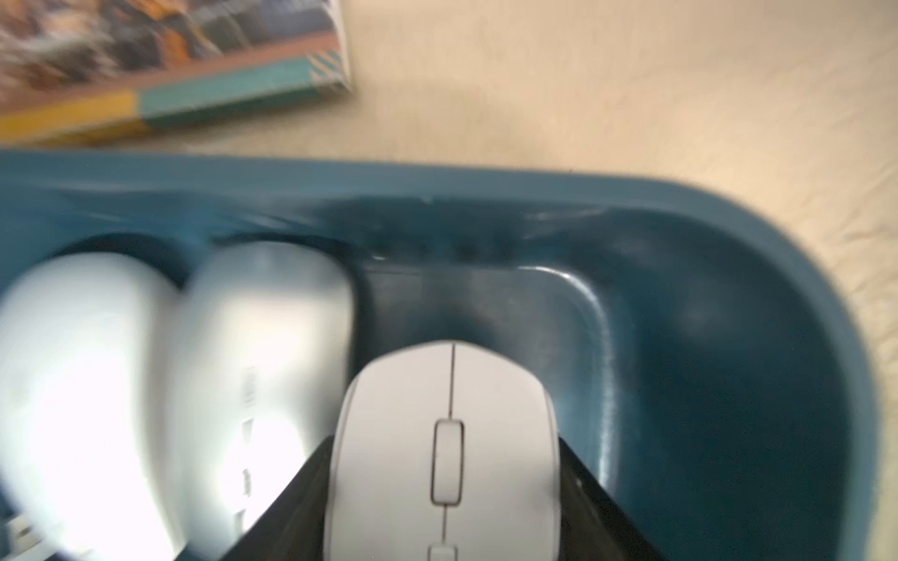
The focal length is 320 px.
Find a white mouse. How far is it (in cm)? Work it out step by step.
Position in the image: (444, 487)
Endpoints: (333, 451), (558, 451)
Size in pixels = 558 − 333 = 225 px
True size ≈ 5.5 cm
Depth = focal length × true size ÷ size in pixels = 320 × 5.5 ÷ 225 = 7.8 cm
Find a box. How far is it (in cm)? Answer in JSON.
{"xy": [110, 68], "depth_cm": 10.7}
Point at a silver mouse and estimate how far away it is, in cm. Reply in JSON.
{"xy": [263, 330], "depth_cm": 10.0}
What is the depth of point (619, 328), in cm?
12.1
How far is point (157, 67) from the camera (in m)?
0.107
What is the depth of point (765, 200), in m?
0.121
